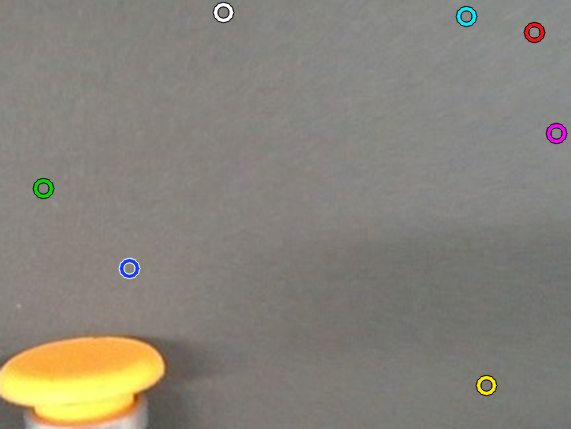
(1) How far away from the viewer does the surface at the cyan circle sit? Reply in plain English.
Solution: 0.200 m, roughly.
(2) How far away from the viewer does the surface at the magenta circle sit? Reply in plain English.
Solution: 0.205 m from the camera.
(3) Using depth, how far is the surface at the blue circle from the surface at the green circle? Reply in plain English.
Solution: I get 0.030 m.
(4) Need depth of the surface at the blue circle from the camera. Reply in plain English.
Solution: Maybe 0.189 m.
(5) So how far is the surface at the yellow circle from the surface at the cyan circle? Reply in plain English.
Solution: approx 0.094 m
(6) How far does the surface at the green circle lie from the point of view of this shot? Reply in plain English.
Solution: It's roughly 0.184 m from the lens.
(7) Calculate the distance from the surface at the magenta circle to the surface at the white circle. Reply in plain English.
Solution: Around 0.089 m.
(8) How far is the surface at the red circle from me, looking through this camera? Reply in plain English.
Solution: The camera is 0.203 m from the surface at the red circle.
